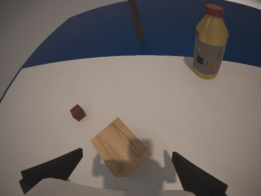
The Euclidean distance from the block near (119, 148) to the spot at (211, 12) measures 246mm.
The Euclidean distance from the cube near (78, 112) to the spot at (160, 22) measures 2348mm.
The Euclidean distance from the spot at (187, 144) to the bottle near (210, 43) measures 172mm.
The Euclidean distance from the spot at (171, 151) to the spot at (223, 146) measures 92mm.
The Euclidean distance from the spot at (243, 105) to the spot at (125, 147) measures 240mm.
The spot at (223, 146) appears at a camera distance of 164mm.
The additional distance from the camera to the bottle near (210, 43), beyond the spot at (211, 12), is 31mm.
By my estimate, the block near (119, 148) is 165mm from the camera.
